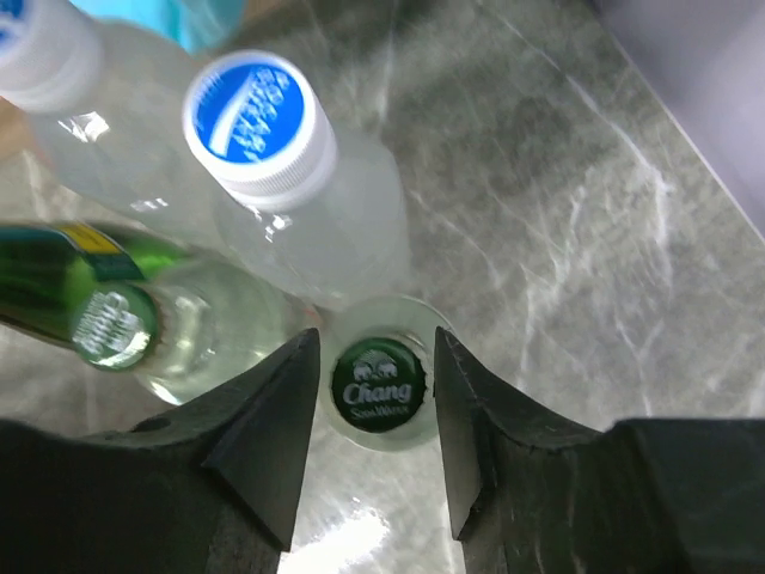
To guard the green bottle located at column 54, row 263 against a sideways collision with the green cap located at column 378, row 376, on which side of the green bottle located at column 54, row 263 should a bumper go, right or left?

right

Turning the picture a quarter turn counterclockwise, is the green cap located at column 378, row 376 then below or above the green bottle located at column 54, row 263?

above

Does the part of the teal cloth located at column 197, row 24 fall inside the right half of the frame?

no

